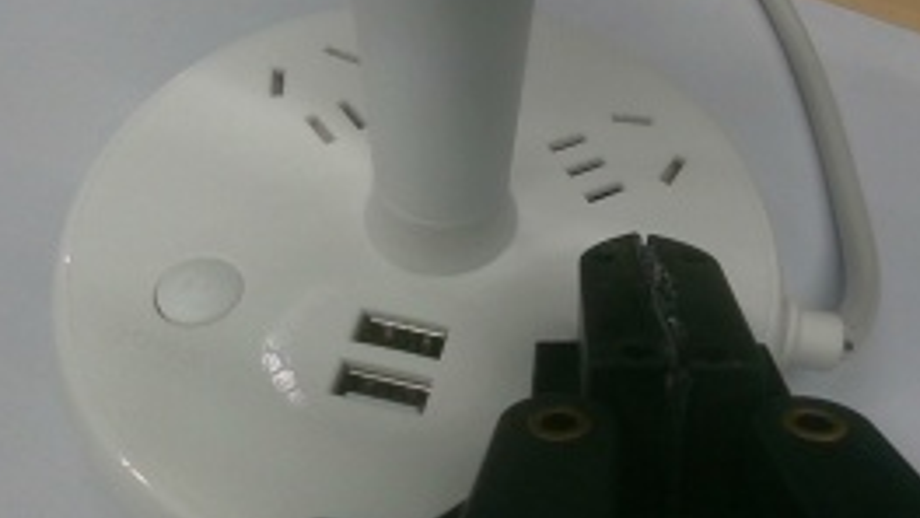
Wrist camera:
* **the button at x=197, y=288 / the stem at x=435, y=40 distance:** 6 cm
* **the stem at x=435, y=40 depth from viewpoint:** 9 cm
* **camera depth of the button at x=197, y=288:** 11 cm
